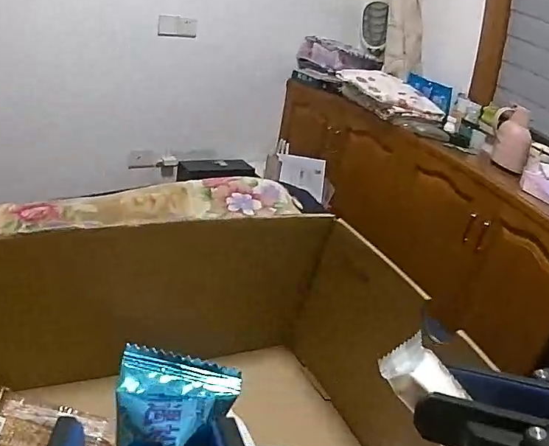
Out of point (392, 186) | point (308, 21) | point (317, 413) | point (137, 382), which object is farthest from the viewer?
point (308, 21)

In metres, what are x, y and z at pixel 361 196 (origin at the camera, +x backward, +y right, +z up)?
(-1.881, 0.366, 0.118)

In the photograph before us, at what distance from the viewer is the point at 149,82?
183.7 centimetres

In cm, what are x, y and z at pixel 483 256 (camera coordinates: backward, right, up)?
(-140.3, 70.8, -7.7)

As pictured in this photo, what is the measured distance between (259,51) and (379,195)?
2.839 feet

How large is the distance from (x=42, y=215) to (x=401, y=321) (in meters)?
0.97

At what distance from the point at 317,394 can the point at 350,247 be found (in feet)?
0.39

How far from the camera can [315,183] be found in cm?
205.6

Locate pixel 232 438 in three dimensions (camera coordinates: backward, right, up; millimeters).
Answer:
(-103, -9, -53)

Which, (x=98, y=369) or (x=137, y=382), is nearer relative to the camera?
(x=137, y=382)

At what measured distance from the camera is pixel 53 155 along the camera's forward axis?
1.74m

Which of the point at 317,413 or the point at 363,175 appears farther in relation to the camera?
the point at 363,175

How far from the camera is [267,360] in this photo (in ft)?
1.21

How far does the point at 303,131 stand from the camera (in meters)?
2.15

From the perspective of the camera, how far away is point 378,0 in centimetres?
222.3

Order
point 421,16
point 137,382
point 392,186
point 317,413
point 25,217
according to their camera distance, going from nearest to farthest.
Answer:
point 137,382
point 317,413
point 25,217
point 392,186
point 421,16

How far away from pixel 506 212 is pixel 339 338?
1.21 m

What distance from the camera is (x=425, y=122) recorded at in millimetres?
1687

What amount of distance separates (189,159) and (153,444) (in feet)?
6.84

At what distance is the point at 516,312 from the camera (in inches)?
50.95

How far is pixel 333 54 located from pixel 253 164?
0.70 m

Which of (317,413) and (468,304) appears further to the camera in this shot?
(468,304)

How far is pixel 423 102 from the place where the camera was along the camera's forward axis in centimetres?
176.4
